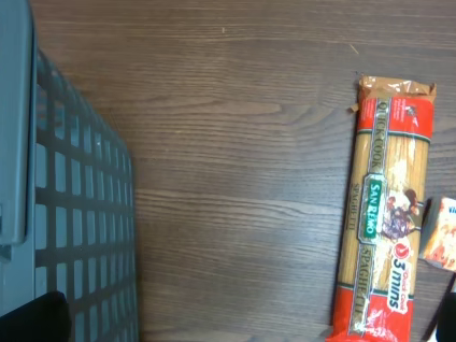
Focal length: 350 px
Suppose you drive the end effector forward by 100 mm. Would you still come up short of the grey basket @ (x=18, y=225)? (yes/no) No.
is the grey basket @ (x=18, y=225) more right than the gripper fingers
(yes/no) No.
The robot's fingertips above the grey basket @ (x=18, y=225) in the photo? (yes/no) No.
